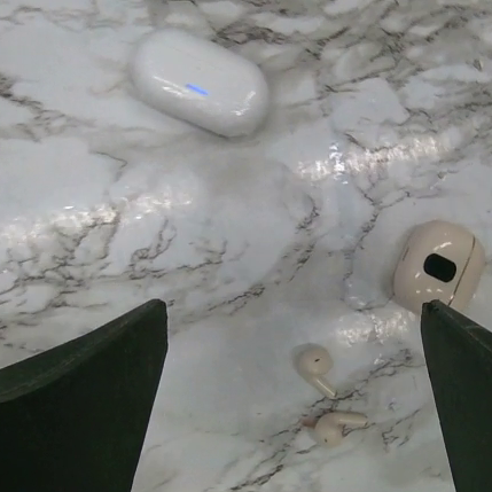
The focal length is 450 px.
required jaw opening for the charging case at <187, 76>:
4 centimetres.
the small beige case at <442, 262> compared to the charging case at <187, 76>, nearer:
The charging case.
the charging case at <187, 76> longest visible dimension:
7 centimetres.
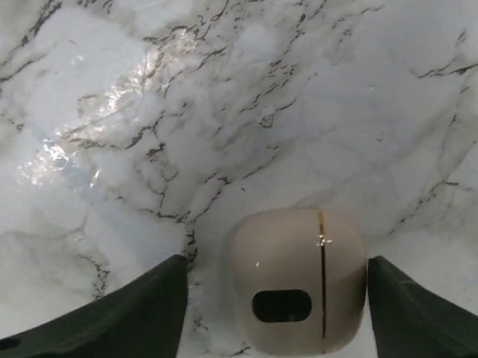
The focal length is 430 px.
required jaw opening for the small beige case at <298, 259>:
4 centimetres.
